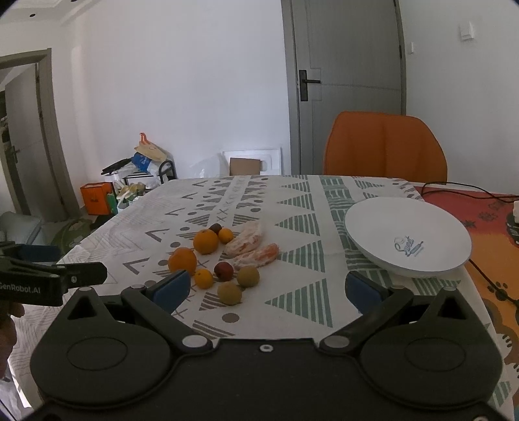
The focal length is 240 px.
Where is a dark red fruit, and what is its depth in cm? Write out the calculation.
Location: (223, 270)
Edges: (214, 271), (234, 271)
Size in pixels = 234 - 214 = 20 px
Actual size ≈ 2.5 cm
Depth = focal length * actual size / size in pixels = 240 * 2.5 / 20 = 30.0 cm
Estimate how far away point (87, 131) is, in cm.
194.5
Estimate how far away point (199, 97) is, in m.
1.699
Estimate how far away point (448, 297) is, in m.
0.066
